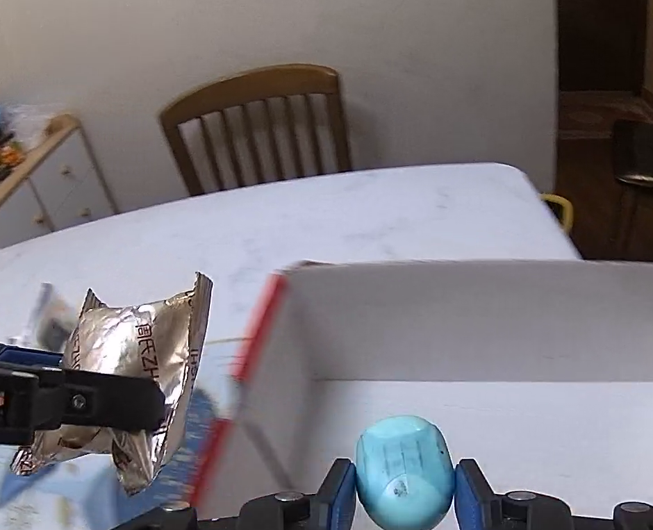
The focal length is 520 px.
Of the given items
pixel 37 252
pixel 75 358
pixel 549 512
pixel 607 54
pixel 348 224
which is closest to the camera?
pixel 549 512

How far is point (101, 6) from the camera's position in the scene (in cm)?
113.8

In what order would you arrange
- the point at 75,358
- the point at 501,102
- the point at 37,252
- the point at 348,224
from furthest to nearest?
the point at 501,102 → the point at 37,252 → the point at 348,224 → the point at 75,358

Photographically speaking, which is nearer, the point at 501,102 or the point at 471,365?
the point at 471,365

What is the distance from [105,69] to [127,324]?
4.223ft

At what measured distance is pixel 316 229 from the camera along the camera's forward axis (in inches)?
23.22

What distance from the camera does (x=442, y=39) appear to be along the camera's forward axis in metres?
1.19

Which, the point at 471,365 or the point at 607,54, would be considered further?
the point at 607,54

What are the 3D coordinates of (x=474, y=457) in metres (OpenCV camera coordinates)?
(0.097, 0.127, 0.319)

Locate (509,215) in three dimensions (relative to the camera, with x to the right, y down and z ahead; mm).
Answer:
(195, -57, 538)

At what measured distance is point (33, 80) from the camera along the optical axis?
1.24 meters

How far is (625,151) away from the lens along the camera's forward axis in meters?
1.25

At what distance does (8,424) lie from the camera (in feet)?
0.38

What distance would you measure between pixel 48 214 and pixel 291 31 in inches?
28.62

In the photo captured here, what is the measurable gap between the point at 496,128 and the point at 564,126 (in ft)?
4.49

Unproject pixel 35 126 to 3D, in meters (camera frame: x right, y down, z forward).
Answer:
(-0.792, -0.400, 1.221)

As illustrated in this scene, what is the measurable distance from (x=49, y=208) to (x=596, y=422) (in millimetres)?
1247

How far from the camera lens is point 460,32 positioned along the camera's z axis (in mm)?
1170

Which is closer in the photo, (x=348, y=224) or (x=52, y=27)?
(x=348, y=224)

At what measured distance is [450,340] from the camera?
351 mm

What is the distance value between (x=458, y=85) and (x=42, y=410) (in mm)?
1298

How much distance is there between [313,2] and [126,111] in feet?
1.86

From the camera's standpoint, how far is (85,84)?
126.2 cm
